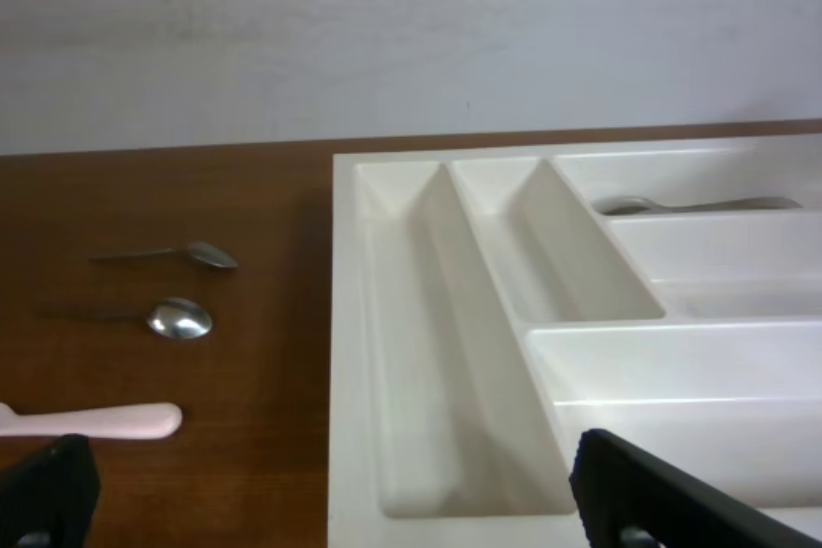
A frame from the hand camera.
Along the tool axis, the metal spoon at pixel 633,202 sits beyond the tool tip by 32.5 centimeters.
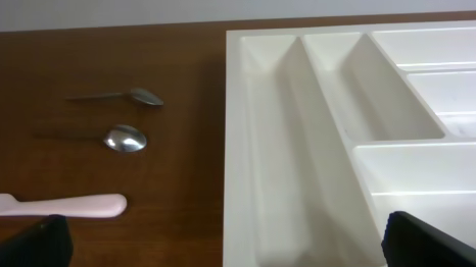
Along the tool axis, the spoon at pixel 139,93 sits beyond the tool tip by 29.6 centimeters.
